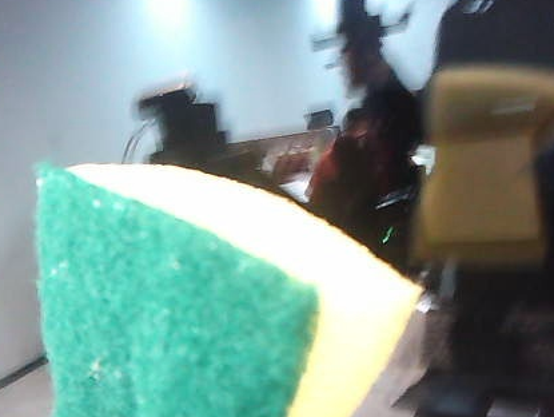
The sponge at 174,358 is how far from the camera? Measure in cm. That's 9.5 centimeters.
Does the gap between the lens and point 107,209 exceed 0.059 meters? yes
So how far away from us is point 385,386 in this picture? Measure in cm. Approximately 133.0 centimeters.
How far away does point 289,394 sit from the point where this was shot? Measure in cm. Approximately 9.1 centimeters.
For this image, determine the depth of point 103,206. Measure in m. Estimated at 0.105 meters.
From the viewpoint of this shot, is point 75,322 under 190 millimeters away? yes
